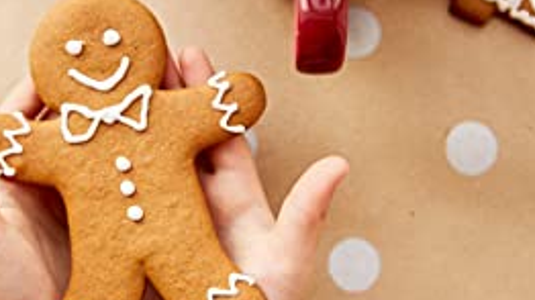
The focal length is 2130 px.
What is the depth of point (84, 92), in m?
0.718
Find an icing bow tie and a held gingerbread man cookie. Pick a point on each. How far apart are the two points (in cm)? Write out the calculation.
Icing bow tie: at (107, 117), depth ≈ 71.5 cm
Held gingerbread man cookie: at (125, 176), depth ≈ 71.4 cm
Difference across the image ≈ 2.1 cm
Depth difference = 71.5 - 71.4 = 0.1 cm
Distance = √(difference across the image² + depth difference²) = √(2.1² + 0.1²) = 2.1 cm
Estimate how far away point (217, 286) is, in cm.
70.8
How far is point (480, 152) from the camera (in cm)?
76.5
